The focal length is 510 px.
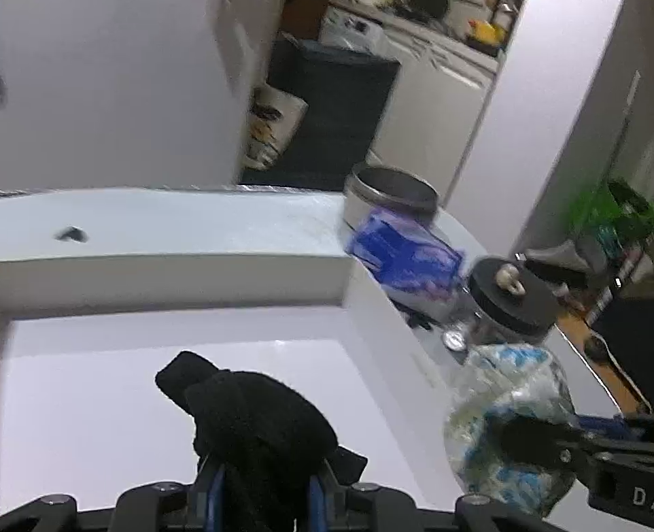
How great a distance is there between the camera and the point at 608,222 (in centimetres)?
158.2

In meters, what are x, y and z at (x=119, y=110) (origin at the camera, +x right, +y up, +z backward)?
(-0.455, 0.367, -1.047)

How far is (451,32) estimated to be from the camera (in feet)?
8.489

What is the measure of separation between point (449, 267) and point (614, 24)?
141.3 centimetres

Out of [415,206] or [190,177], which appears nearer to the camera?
[415,206]

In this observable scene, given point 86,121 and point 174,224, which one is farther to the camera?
point 86,121

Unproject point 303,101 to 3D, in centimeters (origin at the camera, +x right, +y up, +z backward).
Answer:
(-5.2, 43.2, -127.7)

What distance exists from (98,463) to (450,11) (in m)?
3.009

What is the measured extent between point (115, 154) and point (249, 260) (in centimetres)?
84.4

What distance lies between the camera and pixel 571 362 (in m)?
0.523

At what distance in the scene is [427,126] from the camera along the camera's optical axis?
223.7 cm

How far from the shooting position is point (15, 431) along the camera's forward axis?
26.8cm

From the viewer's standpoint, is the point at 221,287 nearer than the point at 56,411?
No

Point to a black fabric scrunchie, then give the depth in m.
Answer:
(255, 435), 0.118 m

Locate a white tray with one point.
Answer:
[166,278]

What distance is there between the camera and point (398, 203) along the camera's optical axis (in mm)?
566

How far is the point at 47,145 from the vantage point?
39.74 inches

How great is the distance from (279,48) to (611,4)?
3.606 ft

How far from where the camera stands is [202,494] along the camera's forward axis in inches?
3.76
